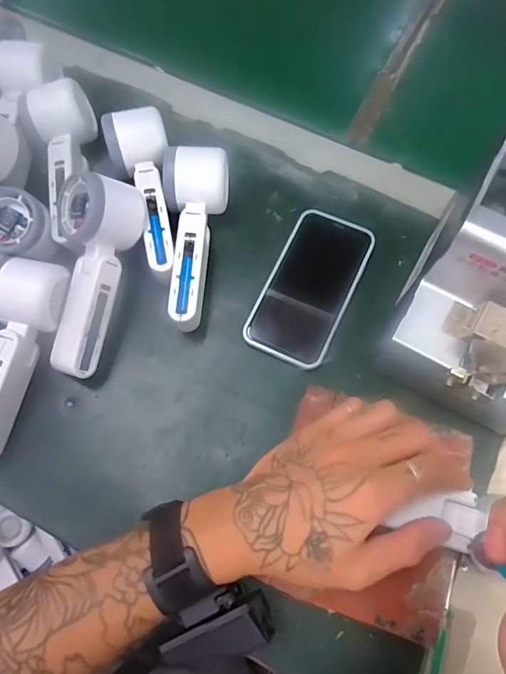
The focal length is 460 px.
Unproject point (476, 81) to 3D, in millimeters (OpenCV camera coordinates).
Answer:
(290, -331, 595)

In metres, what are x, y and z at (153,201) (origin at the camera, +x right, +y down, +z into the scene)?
(-0.088, -0.120, 0.406)

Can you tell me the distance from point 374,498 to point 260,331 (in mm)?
179

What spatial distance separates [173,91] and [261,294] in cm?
24.9

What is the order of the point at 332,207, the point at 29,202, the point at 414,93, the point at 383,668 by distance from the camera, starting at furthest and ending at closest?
the point at 414,93
the point at 332,207
the point at 29,202
the point at 383,668

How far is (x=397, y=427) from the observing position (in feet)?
1.00

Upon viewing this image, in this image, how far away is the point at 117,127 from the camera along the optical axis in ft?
1.33

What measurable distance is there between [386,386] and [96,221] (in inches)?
10.88

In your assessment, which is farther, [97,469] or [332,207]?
[332,207]

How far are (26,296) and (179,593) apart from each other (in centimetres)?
26.0

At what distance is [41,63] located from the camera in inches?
17.56

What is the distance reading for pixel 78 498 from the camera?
1.194ft

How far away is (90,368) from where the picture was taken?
37.5 centimetres

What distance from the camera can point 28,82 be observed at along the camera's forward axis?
1.437 ft

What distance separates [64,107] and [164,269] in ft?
0.60

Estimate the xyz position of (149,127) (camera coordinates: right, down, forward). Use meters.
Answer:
(-0.094, -0.191, 0.417)

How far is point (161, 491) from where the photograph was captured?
14.52 inches

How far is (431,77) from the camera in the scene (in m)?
0.60

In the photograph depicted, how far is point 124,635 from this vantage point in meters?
0.28

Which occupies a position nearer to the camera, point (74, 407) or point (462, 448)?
point (462, 448)

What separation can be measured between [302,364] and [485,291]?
0.498 feet

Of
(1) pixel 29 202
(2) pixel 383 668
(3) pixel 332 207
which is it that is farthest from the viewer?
(3) pixel 332 207

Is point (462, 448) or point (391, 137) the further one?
point (391, 137)
